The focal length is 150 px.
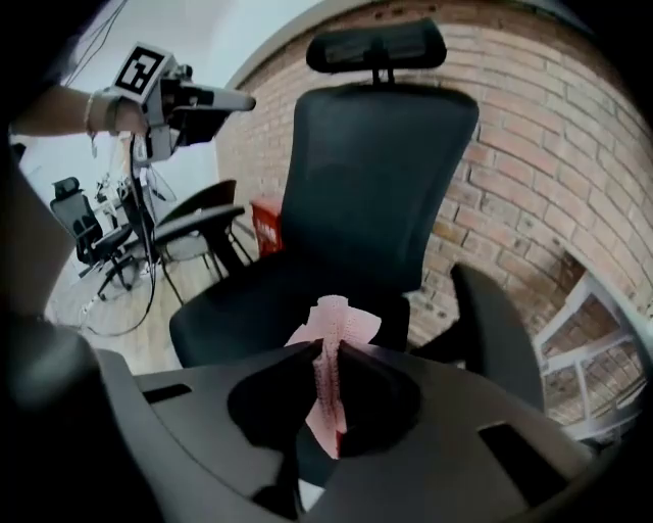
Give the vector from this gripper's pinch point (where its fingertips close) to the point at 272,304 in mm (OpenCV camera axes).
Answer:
(-135, 61, 263)

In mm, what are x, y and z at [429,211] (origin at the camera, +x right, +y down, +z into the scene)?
(245, -117, 331)

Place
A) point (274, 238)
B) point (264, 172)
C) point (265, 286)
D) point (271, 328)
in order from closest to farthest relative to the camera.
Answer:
1. point (271, 328)
2. point (265, 286)
3. point (274, 238)
4. point (264, 172)

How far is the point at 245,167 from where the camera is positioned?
4.105 ft

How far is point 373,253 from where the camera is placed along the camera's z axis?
44.3cm

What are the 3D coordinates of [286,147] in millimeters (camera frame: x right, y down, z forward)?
(-261, -686, 807)

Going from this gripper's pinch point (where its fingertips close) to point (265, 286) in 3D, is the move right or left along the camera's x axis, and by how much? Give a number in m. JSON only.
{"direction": "left", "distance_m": 0.171}

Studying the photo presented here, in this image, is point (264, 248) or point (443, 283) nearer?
point (443, 283)

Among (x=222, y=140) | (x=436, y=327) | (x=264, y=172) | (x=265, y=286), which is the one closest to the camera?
(x=265, y=286)

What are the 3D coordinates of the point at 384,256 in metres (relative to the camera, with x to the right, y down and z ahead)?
(0.159, -0.008, 0.430)

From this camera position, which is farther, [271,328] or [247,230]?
[247,230]

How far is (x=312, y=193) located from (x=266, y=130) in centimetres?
88.9

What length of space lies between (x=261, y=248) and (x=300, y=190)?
0.723m

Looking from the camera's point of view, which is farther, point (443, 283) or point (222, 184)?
point (222, 184)

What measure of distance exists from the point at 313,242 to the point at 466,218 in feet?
1.641

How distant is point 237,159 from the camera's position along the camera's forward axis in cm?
133.0

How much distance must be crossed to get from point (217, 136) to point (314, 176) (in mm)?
2406

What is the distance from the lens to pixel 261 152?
98.7cm

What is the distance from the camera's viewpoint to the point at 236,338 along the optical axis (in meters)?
0.290

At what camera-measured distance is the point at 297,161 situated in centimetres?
47.5

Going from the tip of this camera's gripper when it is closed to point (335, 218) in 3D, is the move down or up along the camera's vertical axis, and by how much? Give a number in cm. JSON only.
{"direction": "up", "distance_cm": 18.1}

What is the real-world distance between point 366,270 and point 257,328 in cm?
34.1

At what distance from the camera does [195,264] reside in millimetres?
1286

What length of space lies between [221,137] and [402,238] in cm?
245.9

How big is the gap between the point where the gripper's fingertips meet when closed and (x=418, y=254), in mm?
370

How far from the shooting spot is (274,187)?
3.395 feet

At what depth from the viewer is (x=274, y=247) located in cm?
86.1
